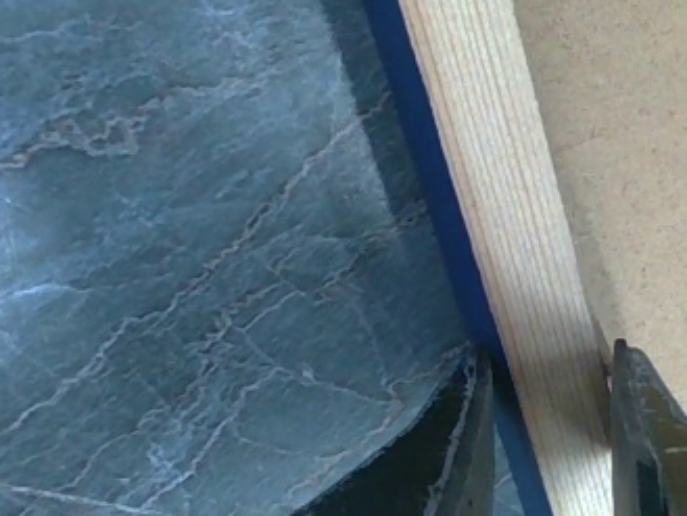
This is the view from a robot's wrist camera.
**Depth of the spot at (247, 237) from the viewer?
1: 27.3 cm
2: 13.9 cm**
2

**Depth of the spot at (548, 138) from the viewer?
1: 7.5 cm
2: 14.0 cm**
2

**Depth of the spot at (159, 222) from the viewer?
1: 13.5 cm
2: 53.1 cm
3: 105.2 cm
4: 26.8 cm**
1

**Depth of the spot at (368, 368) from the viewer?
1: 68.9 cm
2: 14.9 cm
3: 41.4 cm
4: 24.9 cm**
2

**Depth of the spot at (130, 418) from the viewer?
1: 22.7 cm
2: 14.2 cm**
2

